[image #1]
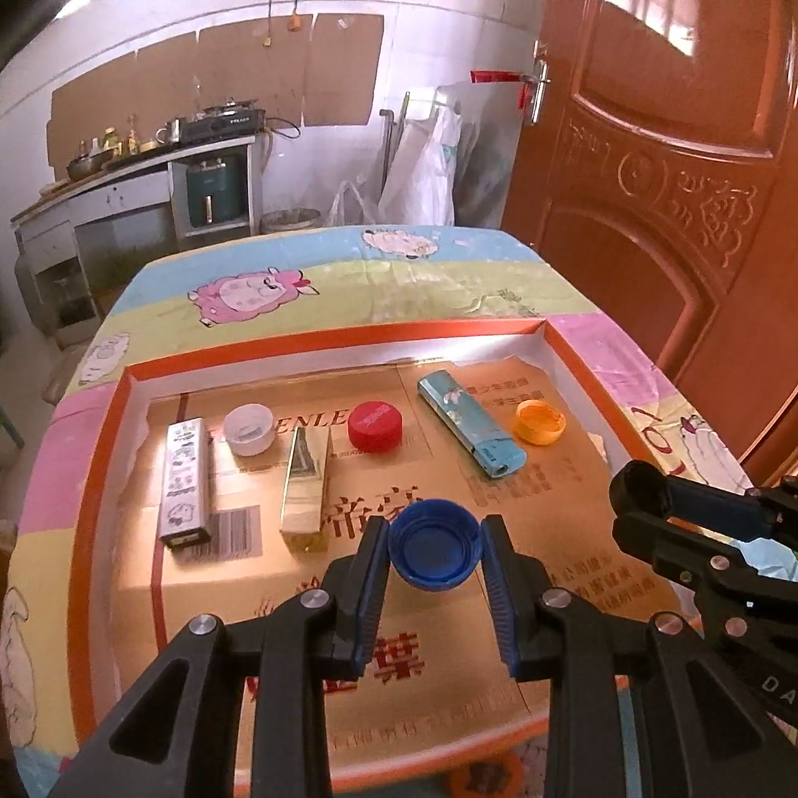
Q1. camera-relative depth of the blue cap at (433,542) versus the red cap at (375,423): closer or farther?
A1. closer

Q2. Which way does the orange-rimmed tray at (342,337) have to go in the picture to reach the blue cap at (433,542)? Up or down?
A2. down

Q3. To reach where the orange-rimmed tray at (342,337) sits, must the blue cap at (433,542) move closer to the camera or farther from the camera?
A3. farther

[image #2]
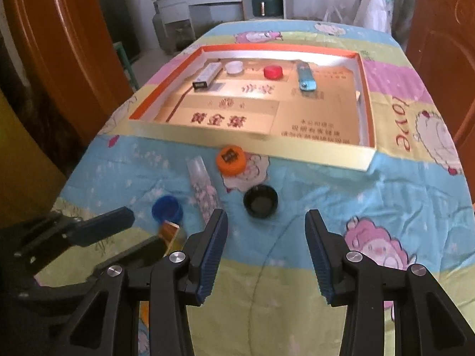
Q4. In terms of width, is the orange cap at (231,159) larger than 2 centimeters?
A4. yes

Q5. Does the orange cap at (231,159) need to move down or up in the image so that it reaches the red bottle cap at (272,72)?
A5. up

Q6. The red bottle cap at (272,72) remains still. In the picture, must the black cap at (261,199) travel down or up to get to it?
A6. up

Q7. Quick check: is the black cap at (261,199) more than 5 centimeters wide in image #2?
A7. no

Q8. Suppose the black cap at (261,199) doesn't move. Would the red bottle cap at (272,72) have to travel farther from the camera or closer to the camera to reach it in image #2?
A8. closer

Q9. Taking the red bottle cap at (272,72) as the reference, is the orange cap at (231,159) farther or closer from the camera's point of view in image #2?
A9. closer

